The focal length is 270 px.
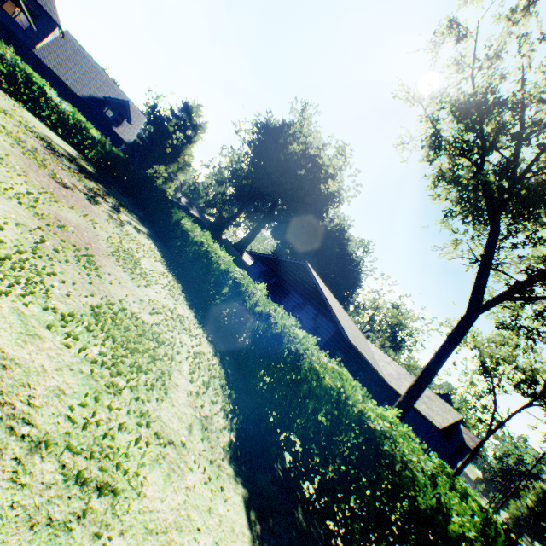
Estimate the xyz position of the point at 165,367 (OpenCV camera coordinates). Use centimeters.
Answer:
(-231, 202, 584)

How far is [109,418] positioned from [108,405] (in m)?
0.18

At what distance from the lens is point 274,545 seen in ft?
17.1

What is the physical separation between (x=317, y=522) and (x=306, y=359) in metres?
3.96

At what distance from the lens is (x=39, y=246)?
550cm

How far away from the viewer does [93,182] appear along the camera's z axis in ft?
53.4

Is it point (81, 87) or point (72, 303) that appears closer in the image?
point (72, 303)

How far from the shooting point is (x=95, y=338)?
4617 mm

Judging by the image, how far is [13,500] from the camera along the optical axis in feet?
8.72

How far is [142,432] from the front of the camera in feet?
13.9

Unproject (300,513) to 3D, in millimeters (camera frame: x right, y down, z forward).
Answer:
(682, 5904, 6711)

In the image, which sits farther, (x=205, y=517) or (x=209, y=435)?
(x=209, y=435)

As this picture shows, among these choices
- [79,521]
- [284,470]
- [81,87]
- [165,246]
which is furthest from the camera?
[81,87]

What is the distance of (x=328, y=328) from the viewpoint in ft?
55.2

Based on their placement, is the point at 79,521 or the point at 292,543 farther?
the point at 292,543

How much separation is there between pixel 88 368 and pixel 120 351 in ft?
2.27

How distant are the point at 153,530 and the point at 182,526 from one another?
54 centimetres

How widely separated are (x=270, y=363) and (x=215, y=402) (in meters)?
2.89

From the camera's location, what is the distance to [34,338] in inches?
147

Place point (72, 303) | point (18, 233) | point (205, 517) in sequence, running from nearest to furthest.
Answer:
point (205, 517) → point (72, 303) → point (18, 233)

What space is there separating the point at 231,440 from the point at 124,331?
3.53m

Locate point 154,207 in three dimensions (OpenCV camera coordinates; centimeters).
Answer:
(-1006, -556, 2325)

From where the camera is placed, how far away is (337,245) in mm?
53125
